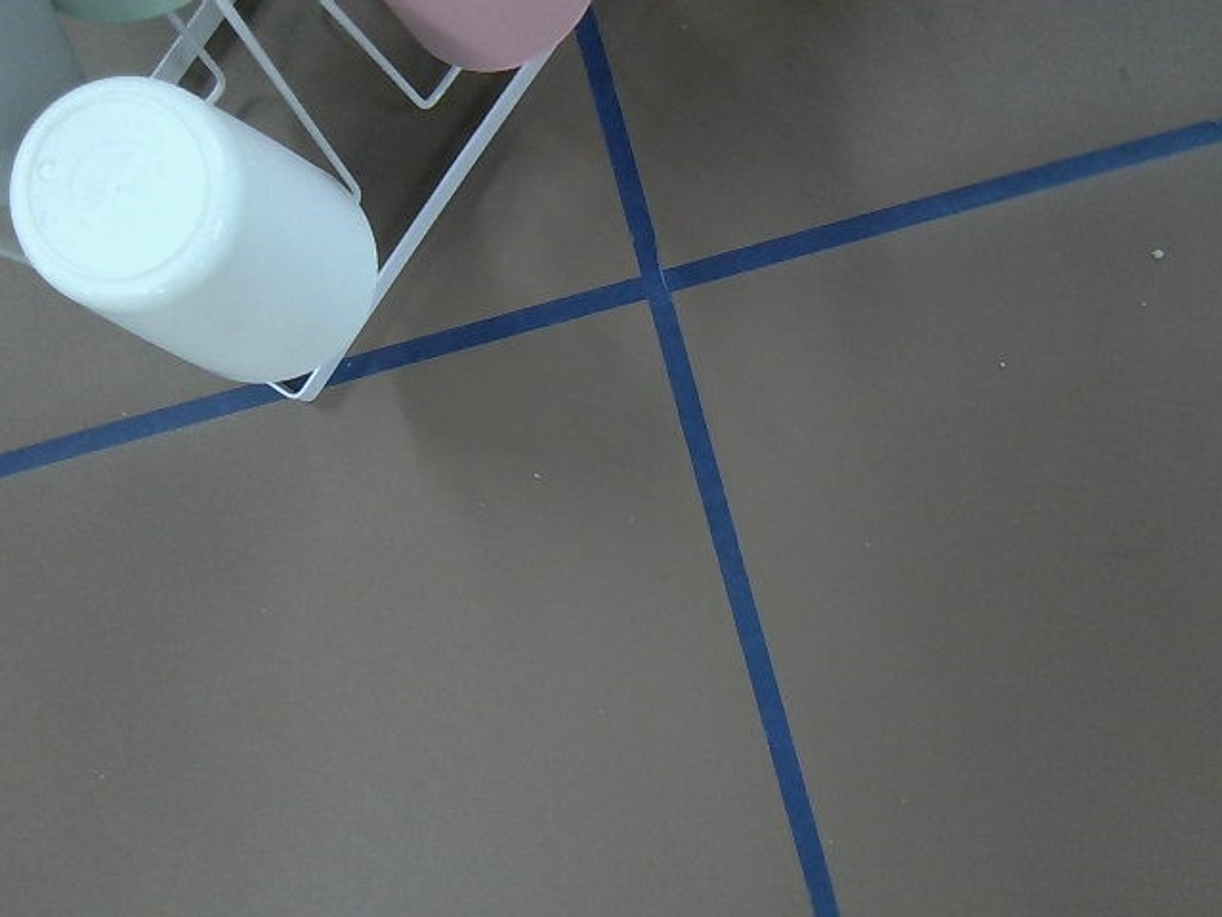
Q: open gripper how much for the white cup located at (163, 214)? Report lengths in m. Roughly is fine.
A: Roughly 0.06m.
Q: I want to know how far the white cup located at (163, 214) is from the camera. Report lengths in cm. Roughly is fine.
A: Roughly 21cm.
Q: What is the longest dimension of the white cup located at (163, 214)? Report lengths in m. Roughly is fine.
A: Roughly 0.10m.
